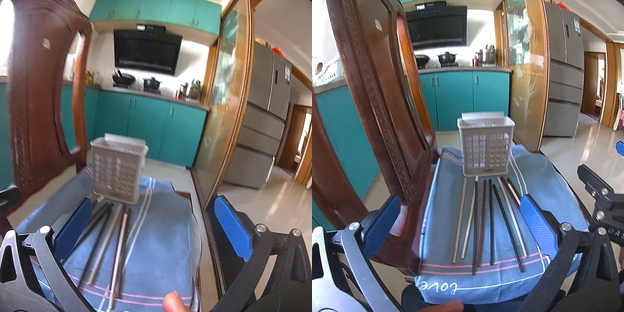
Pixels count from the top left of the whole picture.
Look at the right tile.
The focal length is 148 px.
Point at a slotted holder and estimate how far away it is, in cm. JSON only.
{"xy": [485, 149], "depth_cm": 38.3}
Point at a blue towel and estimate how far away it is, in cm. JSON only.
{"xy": [545, 173], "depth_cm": 39.3}
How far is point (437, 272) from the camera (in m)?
0.191
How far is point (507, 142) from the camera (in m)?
0.374
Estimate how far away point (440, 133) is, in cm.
175.3
